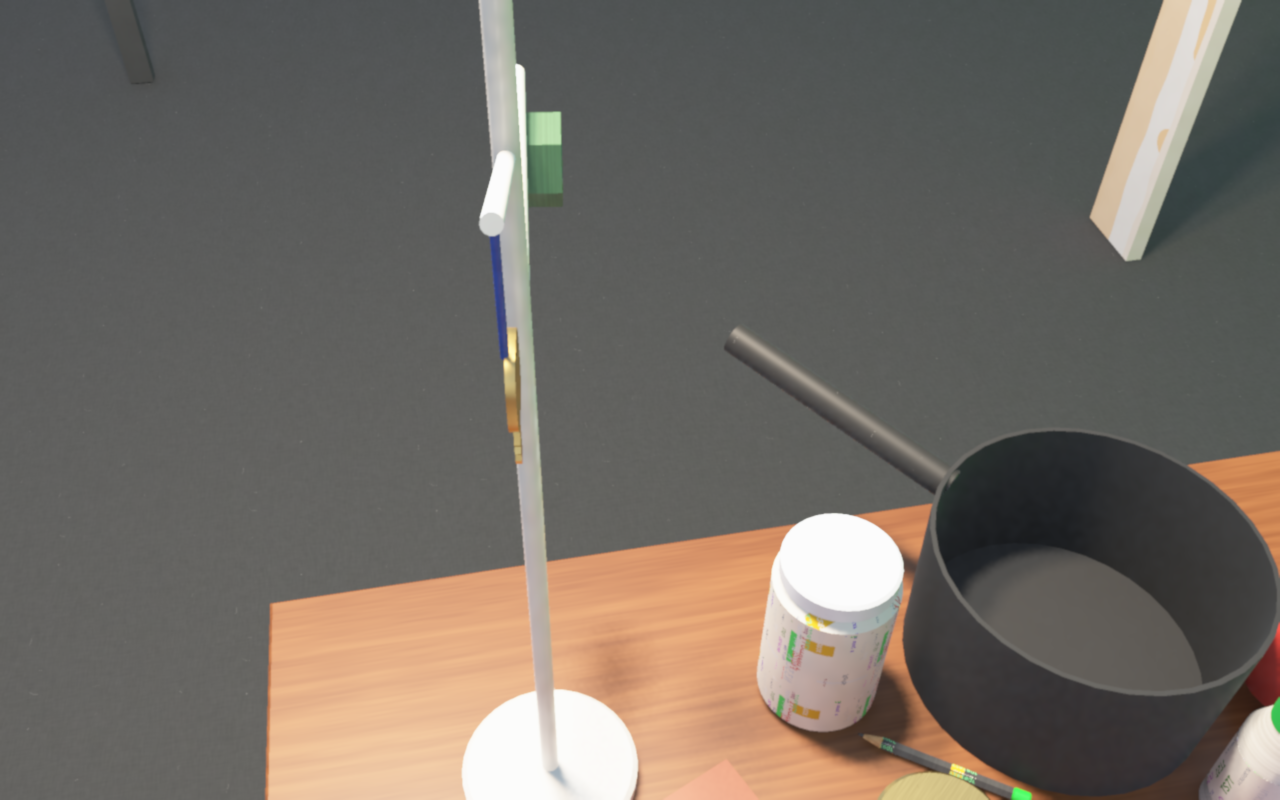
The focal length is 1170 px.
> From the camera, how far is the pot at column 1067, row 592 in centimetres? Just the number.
80.5
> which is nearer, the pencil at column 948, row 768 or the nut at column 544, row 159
nut
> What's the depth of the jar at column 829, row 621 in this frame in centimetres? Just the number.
65.2
